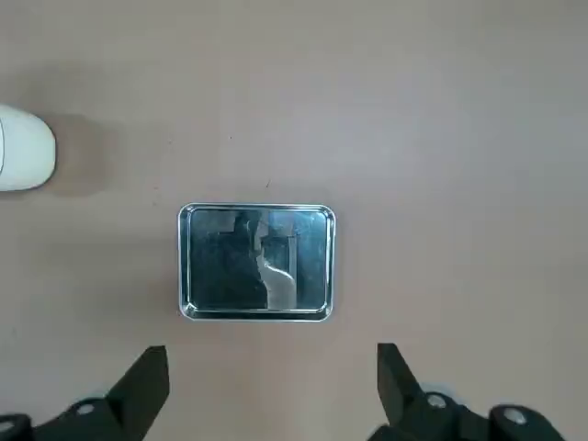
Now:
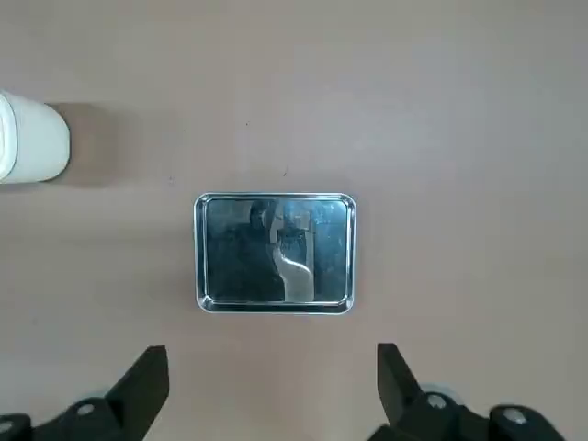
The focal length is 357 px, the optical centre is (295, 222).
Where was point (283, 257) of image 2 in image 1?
[266, 265]
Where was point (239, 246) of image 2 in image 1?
[222, 255]
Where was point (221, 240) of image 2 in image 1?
[205, 249]
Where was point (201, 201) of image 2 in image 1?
[186, 211]
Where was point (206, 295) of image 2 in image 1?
[189, 302]
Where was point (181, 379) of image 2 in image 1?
hidden
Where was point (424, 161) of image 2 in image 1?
[400, 174]
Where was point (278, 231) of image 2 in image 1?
[262, 239]
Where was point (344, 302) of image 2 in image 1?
[323, 310]
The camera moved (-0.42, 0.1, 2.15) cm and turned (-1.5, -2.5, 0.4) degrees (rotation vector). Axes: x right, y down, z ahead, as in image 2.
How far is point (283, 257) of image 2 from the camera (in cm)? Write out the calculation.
Match in image 1: (266, 265)
Lens distortion: small
With the camera's turn undone = (266, 265) rotated by (1.5, 2.5, -0.4) degrees = (282, 256)
Disparity in x = 282 - 283 = -1 px, too small to triangulate
Estimated depth ≈ 59.9 cm
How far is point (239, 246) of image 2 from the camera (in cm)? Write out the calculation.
Match in image 1: (222, 255)
Lens distortion: small
With the camera's turn undone = (222, 255) rotated by (1.5, 2.5, -0.4) degrees = (238, 246)
Disparity in x = 238 - 239 = -1 px, too small to triangulate
Estimated depth ≈ 59.8 cm
